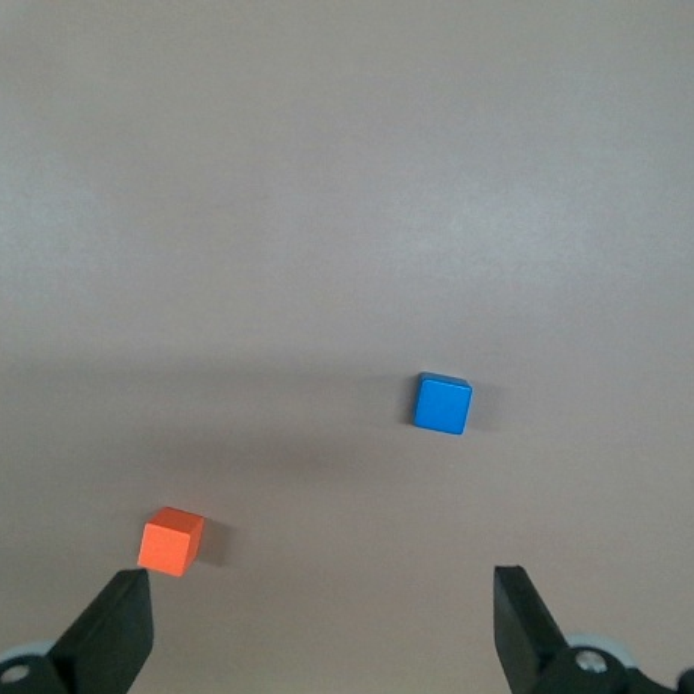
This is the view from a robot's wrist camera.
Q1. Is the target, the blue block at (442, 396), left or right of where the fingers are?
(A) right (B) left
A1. A

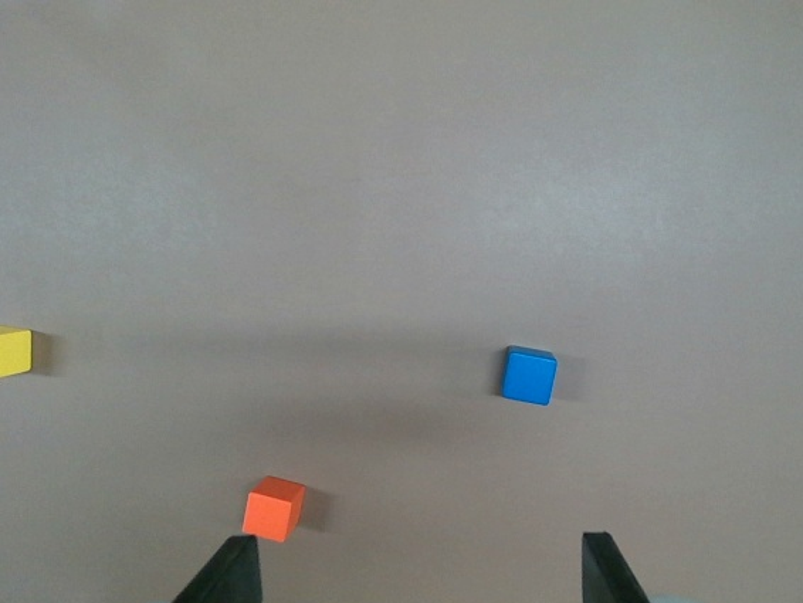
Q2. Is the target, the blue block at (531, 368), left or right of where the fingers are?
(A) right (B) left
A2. A

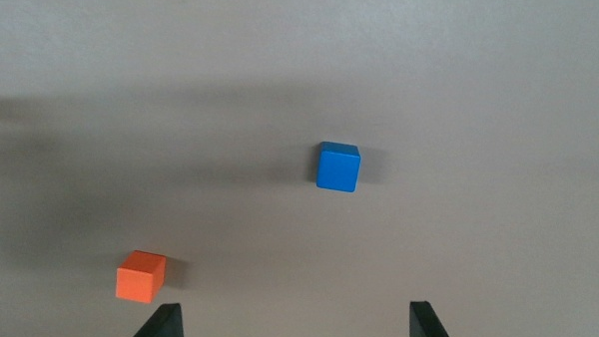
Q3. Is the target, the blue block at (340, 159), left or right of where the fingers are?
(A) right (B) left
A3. A

